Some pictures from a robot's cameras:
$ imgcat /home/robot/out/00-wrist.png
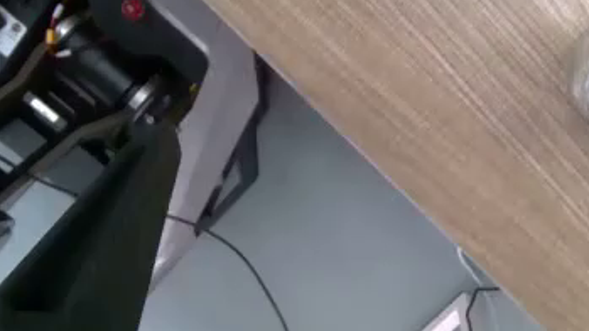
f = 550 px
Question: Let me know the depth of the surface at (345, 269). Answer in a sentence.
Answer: In camera coordinates, the surface at (345, 269) has a depth of 122.0 centimetres.

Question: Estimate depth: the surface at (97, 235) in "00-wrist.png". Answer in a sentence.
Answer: The distance from the camera to the surface at (97, 235) in "00-wrist.png" comes out to 9.3 centimetres.

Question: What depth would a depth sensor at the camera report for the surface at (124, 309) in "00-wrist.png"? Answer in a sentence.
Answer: From where the picture was taken, the surface at (124, 309) in "00-wrist.png" is about 9.9 centimetres away.

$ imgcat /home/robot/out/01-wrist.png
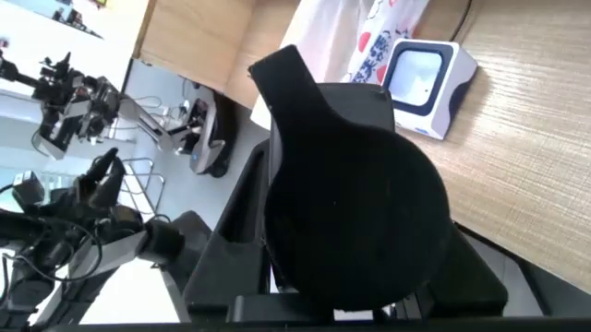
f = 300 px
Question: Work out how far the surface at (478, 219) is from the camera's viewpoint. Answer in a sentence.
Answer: The camera is separated from the surface at (478, 219) by 34.3 centimetres.

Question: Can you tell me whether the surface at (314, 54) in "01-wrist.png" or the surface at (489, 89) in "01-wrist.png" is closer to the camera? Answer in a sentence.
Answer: Of the two, the surface at (314, 54) in "01-wrist.png" and the surface at (489, 89) in "01-wrist.png", the one nearest the camera is the surface at (489, 89) in "01-wrist.png".

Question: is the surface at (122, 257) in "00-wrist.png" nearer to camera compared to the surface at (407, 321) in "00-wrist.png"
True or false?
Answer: True.

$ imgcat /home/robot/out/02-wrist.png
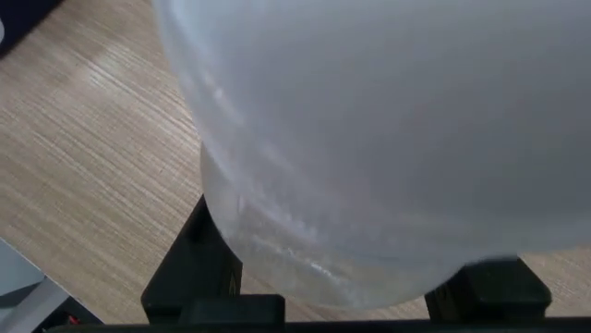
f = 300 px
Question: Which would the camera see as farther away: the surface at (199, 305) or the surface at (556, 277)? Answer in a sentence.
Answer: Of the pair the surface at (199, 305) and the surface at (556, 277), the one farther out is the surface at (556, 277).

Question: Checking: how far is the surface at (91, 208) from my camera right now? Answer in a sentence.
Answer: From the viewpoint of this photo, the surface at (91, 208) is 20.2 centimetres away.

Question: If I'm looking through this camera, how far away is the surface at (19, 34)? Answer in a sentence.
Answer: Measured from the camera, the surface at (19, 34) is 23.5 centimetres away.

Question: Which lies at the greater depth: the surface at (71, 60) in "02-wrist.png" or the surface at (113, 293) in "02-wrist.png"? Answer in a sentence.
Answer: As for the surface at (71, 60) in "02-wrist.png" and the surface at (113, 293) in "02-wrist.png", the farther away is the surface at (71, 60) in "02-wrist.png".

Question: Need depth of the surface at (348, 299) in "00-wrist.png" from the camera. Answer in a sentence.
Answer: Looking through the camera, the surface at (348, 299) in "00-wrist.png" is about 124.3 centimetres away.

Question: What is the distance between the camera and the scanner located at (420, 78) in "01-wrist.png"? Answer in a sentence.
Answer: The scanner located at (420, 78) in "01-wrist.png" is at a depth of 37.9 centimetres.

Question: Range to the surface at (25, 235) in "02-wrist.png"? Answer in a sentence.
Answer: The picture puts the surface at (25, 235) in "02-wrist.png" at a depth of 19.6 centimetres.

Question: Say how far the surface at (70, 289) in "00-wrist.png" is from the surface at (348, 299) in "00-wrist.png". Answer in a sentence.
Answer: The Euclidean distance from the surface at (70, 289) in "00-wrist.png" to the surface at (348, 299) in "00-wrist.png" measures 120.5 centimetres.

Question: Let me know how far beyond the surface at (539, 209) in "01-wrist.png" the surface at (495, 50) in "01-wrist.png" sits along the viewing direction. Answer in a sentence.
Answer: The front-to-back separation from the surface at (539, 209) in "01-wrist.png" back to the surface at (495, 50) in "01-wrist.png" is 6.7 centimetres.

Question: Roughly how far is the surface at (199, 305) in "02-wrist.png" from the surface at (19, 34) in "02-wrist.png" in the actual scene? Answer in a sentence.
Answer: The real-world distance between the surface at (199, 305) in "02-wrist.png" and the surface at (19, 34) in "02-wrist.png" is approximately 28.8 centimetres.

